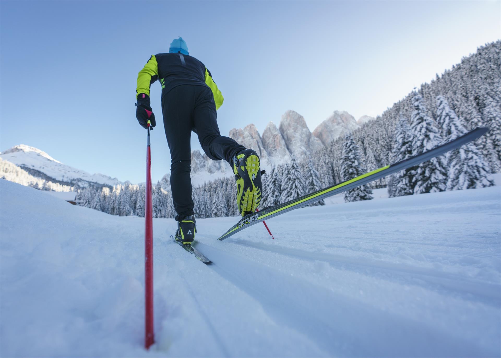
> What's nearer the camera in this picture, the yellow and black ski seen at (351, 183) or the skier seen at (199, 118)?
The yellow and black ski
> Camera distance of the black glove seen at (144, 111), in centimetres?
153.8 centimetres
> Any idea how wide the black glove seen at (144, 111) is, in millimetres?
97 millimetres
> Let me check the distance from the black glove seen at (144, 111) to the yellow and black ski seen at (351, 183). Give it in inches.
50.2 inches
